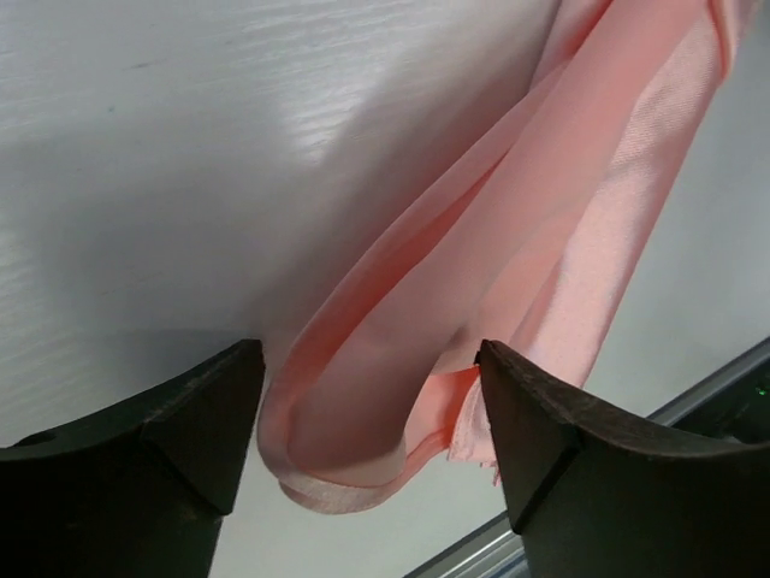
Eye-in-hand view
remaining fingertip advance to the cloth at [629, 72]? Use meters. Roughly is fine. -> 0.07 metres
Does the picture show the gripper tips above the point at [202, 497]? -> yes
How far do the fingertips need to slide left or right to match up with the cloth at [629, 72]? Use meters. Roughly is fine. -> right: 0.08 metres
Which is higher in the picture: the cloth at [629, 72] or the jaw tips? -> the cloth at [629, 72]
